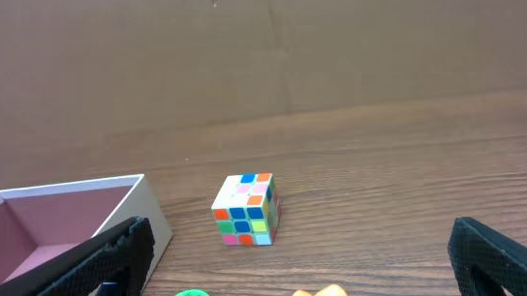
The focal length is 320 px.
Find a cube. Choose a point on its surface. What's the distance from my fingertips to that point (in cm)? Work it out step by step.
Where the fingertips would meet: pixel (295, 235), depth ≈ 9.5 cm
Cube: pixel (246, 208), depth ≈ 32.0 cm
Ahead = object depth − fingertip depth = 32.0 − 9.5 = 22.5 cm
Right of the fingertips ≈ -5.1 cm
Down from the fingertips ≈ 5.5 cm
Distance = √(ahead² + right² + down²) = √(22.5² + (-5.1)² + 5.5²) = 23.7 cm
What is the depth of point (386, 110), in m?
0.590
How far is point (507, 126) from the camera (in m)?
0.468
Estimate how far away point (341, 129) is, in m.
0.557
